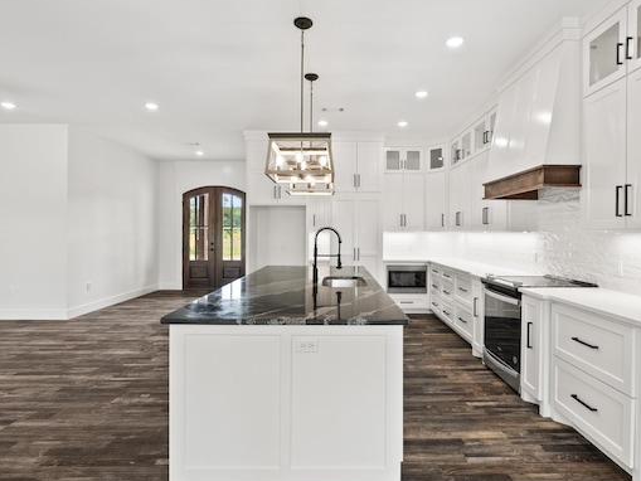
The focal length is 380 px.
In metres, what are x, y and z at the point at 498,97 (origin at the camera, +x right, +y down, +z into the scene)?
(1.96, -1.57, 4.09)

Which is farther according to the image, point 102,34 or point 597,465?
point 102,34

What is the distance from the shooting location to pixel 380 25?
2.91m

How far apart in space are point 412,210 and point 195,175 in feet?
16.7

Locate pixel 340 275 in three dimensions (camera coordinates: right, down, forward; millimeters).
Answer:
(203, 337, 3704)

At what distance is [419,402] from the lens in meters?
3.02

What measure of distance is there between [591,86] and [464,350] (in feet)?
9.50

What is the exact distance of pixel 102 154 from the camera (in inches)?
266

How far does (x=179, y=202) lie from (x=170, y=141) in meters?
2.14

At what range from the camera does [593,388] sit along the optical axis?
7.27ft

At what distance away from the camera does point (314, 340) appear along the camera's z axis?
6.50 feet

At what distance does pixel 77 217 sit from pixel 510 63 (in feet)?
20.6

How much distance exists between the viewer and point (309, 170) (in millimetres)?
3201

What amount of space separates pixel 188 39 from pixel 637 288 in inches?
156

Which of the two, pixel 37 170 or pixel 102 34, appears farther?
pixel 37 170

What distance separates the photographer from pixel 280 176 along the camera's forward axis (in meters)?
3.36

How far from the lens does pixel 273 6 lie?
8.90 ft

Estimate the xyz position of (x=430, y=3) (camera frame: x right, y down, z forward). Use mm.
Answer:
(762, -1642, 2603)

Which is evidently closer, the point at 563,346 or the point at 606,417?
the point at 606,417

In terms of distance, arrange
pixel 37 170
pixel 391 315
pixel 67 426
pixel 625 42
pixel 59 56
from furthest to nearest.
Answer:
pixel 37 170, pixel 59 56, pixel 67 426, pixel 625 42, pixel 391 315

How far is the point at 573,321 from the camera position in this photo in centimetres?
242

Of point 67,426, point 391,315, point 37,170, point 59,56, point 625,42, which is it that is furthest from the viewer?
point 37,170

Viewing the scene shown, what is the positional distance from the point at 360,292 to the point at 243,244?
6.40 meters
